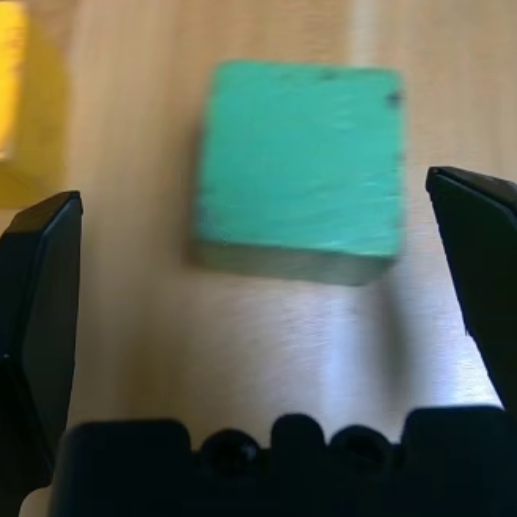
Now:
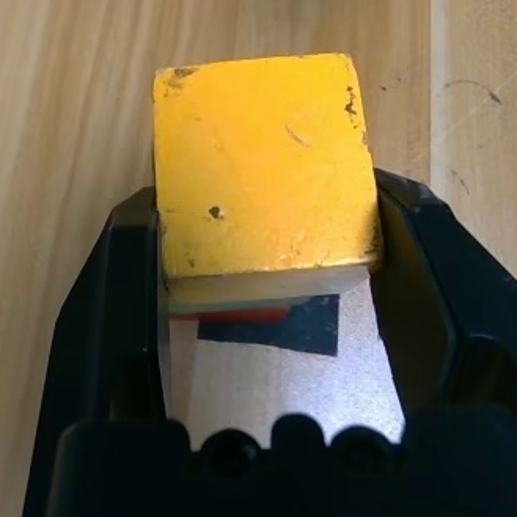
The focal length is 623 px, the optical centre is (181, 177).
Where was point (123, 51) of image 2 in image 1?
out of view
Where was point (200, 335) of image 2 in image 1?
out of view
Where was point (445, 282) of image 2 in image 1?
on the gripper
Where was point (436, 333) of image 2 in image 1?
on the gripper
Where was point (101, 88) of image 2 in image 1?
out of view
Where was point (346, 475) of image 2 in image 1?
on the gripper
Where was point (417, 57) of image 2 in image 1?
out of view
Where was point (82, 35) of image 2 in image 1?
out of view
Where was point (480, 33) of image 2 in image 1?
out of view
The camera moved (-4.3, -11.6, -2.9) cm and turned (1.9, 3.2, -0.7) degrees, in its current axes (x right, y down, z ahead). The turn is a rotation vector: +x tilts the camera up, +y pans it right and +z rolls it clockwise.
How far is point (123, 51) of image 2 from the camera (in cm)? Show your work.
Match in image 1: out of view, so can't triangulate
Estimated depth ~ 26.2 cm
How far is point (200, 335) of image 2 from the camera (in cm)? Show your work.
Match in image 1: out of view, so can't triangulate
Estimated depth ~ 22.1 cm
